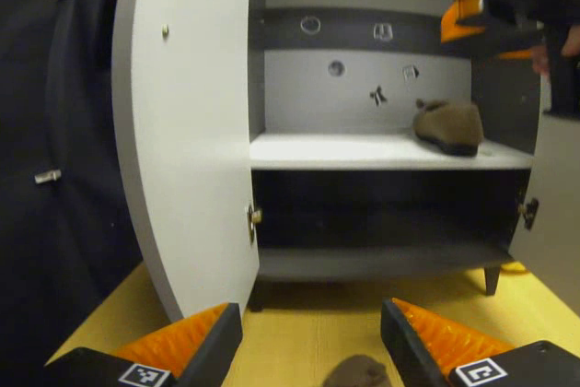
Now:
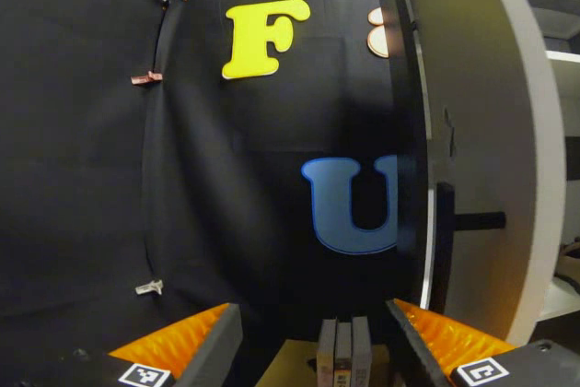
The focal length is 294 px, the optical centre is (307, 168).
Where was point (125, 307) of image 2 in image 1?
[26, 195]
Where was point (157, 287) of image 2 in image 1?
[55, 177]
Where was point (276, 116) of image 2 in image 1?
hidden
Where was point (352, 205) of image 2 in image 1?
hidden
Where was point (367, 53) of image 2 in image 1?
out of view
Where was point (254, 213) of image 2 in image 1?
hidden
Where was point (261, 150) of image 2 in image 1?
hidden
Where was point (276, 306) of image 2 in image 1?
hidden
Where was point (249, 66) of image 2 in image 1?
out of view
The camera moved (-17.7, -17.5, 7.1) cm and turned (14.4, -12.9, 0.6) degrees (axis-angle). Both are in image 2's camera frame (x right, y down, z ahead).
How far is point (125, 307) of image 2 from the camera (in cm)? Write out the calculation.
Same point in image 1: (26, 195)
Lens distortion: too large to triangulate
Depth by eye ≈ 62.0 cm
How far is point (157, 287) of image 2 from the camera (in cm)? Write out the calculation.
Same point in image 1: (55, 177)
Lens distortion: too large to triangulate
Depth by eye ≈ 75.0 cm
